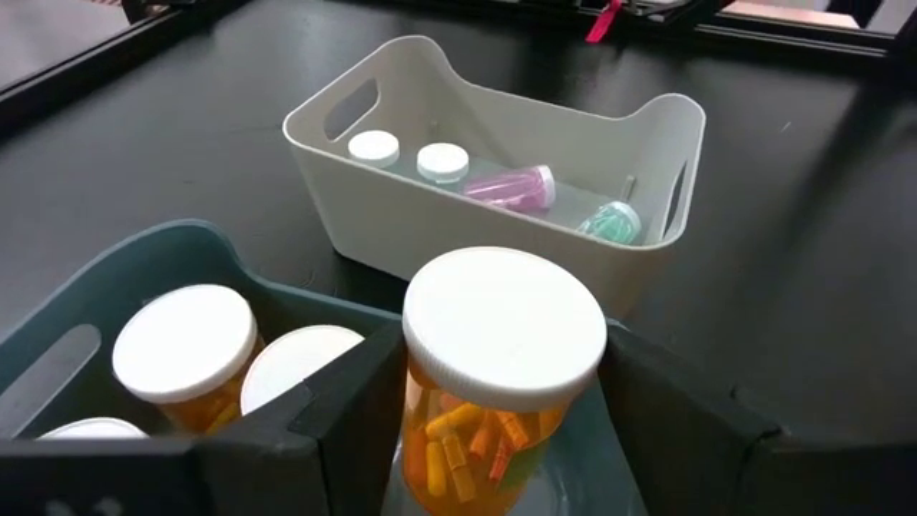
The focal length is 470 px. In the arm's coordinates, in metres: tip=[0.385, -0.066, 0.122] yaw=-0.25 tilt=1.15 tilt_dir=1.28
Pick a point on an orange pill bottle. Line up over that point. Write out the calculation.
Orange pill bottle: pixel (500, 376)
Spot straight below the gripper: (505, 343)
Offset right in the image ≈ -0.005 m
Offset up in the image ≈ -0.019 m
Image right, in the arm's axes = (cos(yaw), sin(yaw)) = (cos(-0.25), sin(-0.25)) = (0.969, -0.247)
Image up, in the arm's axes = (-sin(yaw), cos(yaw)) = (0.247, 0.969)
Move = offset right × image right + offset up × image up = -0.005 × (0.969, -0.247) + (-0.019) × (0.247, 0.969) = (-0.010, -0.017) m
New position = tip + move = (0.385, -0.066) + (-0.010, -0.017) = (0.375, -0.083) m
Length of the move = √((-0.010)² + (-0.017)²) = 0.01972 m
Lined up before the move (within 0.02 m)? 0.01972 < 0.02, so yes
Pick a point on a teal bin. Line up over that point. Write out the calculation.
Teal bin: pixel (158, 280)
Spot straight below the gripper: (505, 343)
Offset right in the image ≈ -0.124 m
Offset up in the image ≈ 0.058 m
Image right, in the arm's axes = (cos(yaw), sin(yaw)) = (cos(-0.25), sin(-0.25)) = (0.969, -0.247)
Image up, in the arm's axes = (-sin(yaw), cos(yaw)) = (0.247, 0.969)
Move = offset right × image right + offset up × image up = -0.124 × (0.969, -0.247) + 0.058 × (0.247, 0.969) = (-0.106, 0.087) m
New position = tip + move = (0.385, -0.066) + (-0.106, 0.087) = (0.279, 0.021) m
Length of the move = √((-0.106)² + 0.087²) = 0.137 m
Lined up before the move (within 0.02 m)? 0.137 ≥ 0.02, so no
